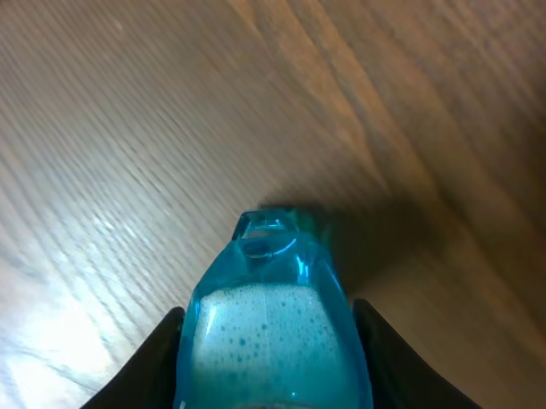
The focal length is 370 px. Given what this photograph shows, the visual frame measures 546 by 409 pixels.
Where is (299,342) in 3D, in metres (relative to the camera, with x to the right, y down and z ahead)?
(0.005, 0.027, 0.072)

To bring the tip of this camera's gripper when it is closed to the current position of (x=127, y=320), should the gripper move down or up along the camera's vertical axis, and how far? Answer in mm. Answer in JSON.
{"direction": "down", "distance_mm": 31}

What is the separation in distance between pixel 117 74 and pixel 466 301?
0.734 feet

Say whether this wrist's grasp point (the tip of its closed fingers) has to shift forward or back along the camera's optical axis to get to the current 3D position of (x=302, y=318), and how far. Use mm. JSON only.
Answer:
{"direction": "back", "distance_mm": 20}

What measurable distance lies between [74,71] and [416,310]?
22.7cm

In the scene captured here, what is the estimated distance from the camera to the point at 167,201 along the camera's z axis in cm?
20.1

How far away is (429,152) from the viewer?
19.4 centimetres

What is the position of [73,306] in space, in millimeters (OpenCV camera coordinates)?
(-114, 58, 206)

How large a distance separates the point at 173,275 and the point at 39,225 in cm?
8.2

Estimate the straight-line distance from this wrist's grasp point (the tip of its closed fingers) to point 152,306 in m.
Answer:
0.128

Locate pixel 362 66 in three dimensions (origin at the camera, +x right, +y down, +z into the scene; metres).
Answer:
(0.046, -0.072, 0.193)

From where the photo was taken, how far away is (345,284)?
19.9 cm

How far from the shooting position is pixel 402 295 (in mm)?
198

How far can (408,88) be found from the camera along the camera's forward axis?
0.631 feet

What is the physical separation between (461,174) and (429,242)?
39 mm

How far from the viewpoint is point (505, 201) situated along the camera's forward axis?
19.3 cm

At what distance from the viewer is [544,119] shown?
0.626 feet

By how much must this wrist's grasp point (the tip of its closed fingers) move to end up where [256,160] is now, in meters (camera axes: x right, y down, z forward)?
(-0.006, -0.058, 0.103)

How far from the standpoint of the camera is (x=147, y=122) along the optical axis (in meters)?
0.199

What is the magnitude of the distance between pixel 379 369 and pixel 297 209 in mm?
131

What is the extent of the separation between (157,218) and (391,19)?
16.2 cm

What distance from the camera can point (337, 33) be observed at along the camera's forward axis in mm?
192
